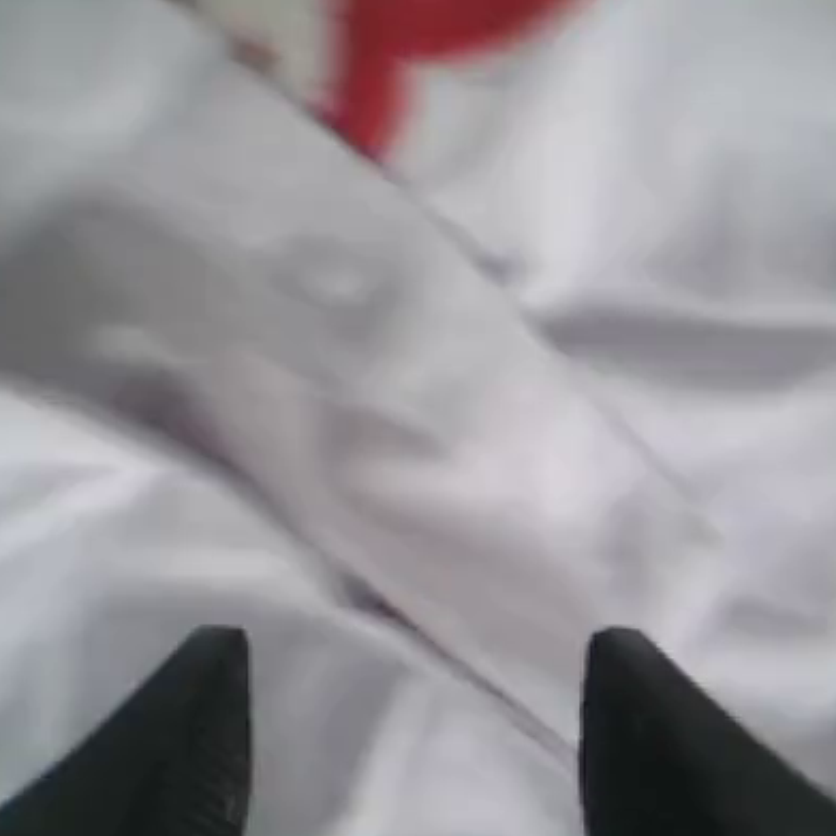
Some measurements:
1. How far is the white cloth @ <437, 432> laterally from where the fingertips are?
To be in line with the white cloth @ <437, 432>, the fingertips should slide 0.6 cm right.
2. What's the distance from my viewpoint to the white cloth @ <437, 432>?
The depth at the white cloth @ <437, 432> is 18.9 cm.
